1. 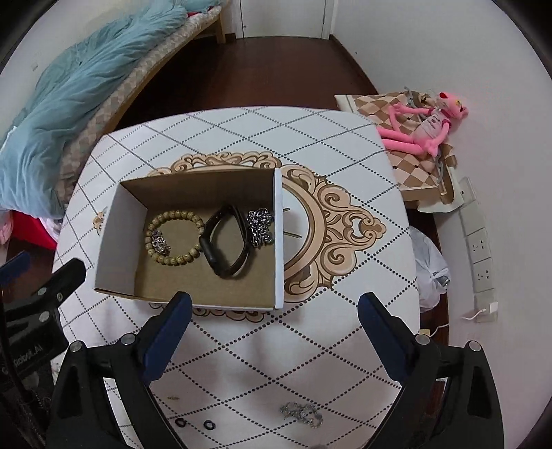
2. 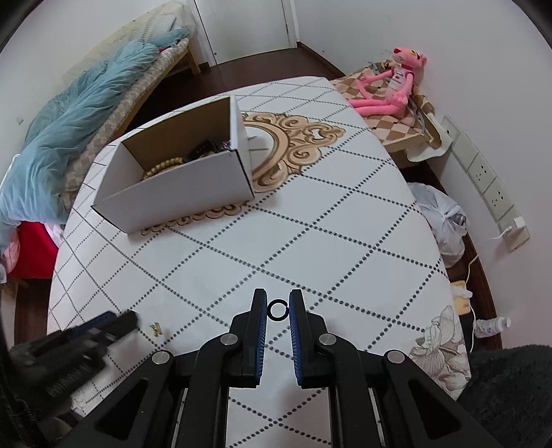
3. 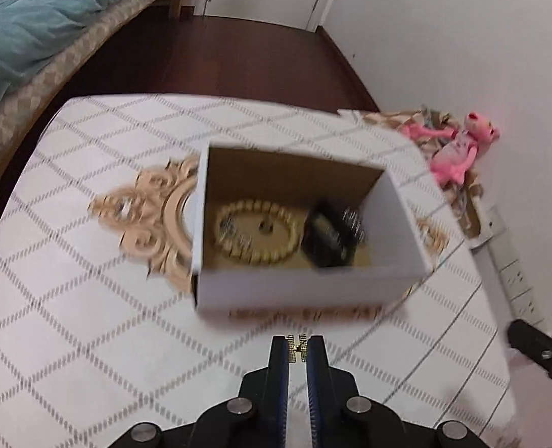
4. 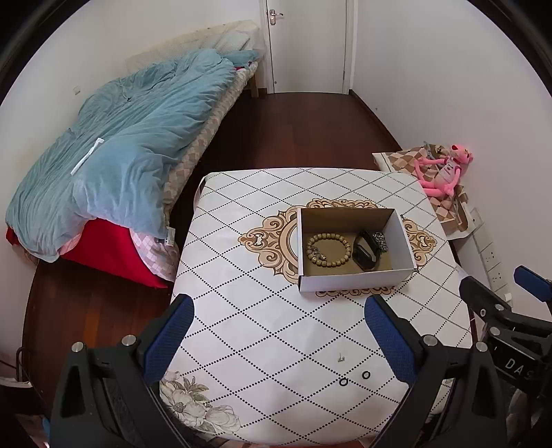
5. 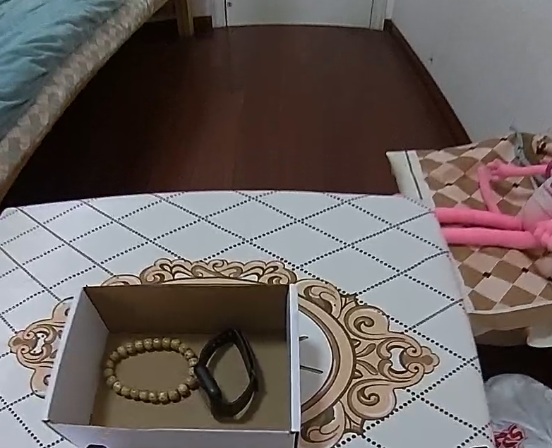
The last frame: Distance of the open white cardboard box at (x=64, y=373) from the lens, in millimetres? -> About 286 millimeters.
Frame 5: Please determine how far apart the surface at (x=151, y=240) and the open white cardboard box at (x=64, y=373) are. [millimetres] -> About 205 millimeters.
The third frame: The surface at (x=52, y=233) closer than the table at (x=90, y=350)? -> No.
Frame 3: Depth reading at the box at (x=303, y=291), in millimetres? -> About 222 millimeters.
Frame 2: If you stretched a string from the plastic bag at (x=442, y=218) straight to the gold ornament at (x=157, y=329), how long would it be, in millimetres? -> About 630 millimeters.
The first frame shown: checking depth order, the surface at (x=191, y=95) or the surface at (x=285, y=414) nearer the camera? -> The surface at (x=285, y=414).
